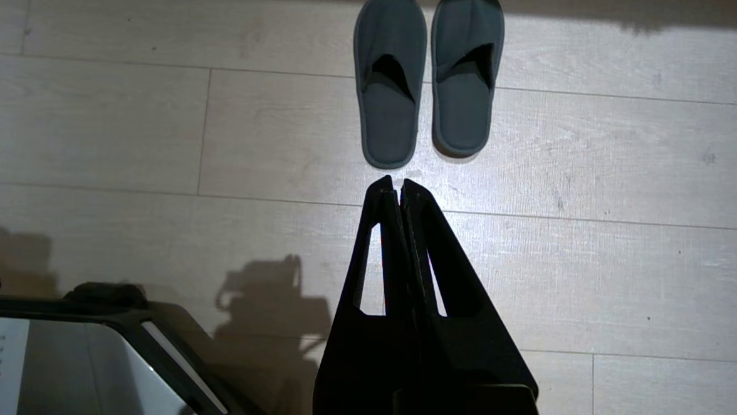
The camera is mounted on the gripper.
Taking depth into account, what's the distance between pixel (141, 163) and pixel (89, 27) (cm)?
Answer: 22.9 cm
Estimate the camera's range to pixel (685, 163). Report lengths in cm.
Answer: 61.9 cm
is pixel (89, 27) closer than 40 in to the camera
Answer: Yes
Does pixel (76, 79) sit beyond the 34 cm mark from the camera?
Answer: Yes
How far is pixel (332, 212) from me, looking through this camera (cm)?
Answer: 59.9 cm
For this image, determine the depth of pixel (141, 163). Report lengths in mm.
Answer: 596 mm
